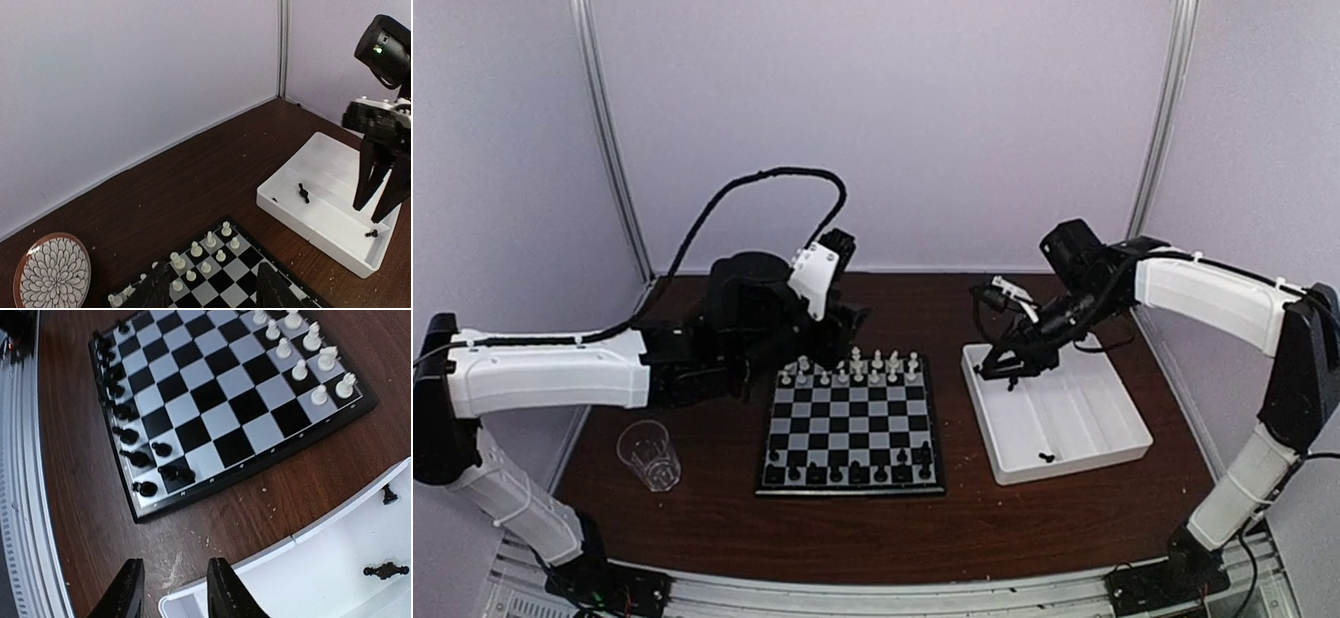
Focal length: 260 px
| L/R of the white tray at pixel (353,548) w.r.t. gripper | right |
| the white tray at pixel (353,548) approach depth from the jaw tips (cm) | 6.5 |
